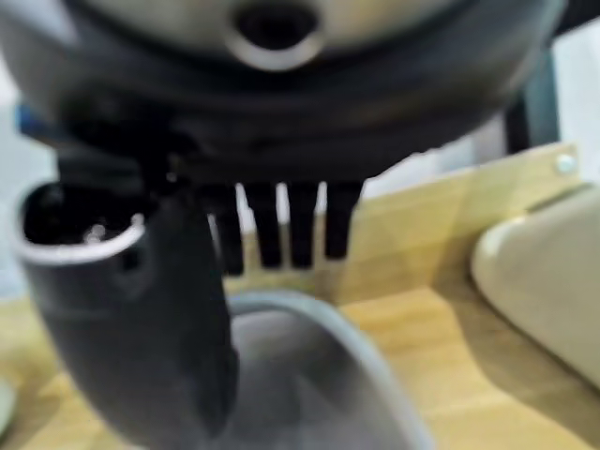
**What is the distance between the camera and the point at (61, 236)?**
~61 millimeters.

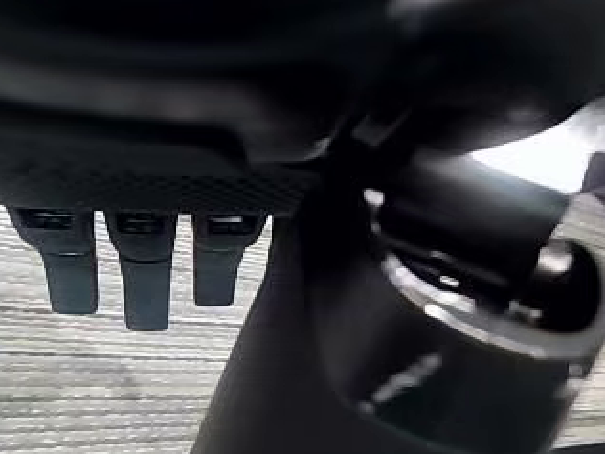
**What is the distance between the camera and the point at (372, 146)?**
~65 millimeters.

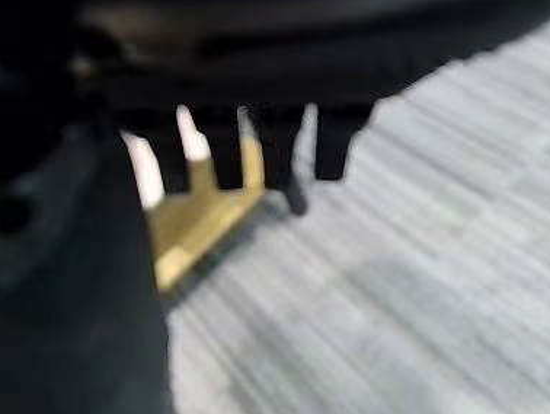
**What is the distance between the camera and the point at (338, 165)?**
~116 millimeters.

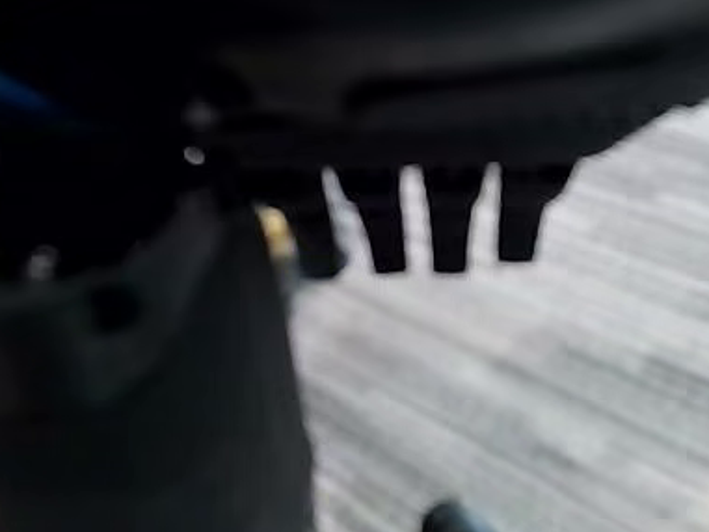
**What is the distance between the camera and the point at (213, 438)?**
~76 millimeters.

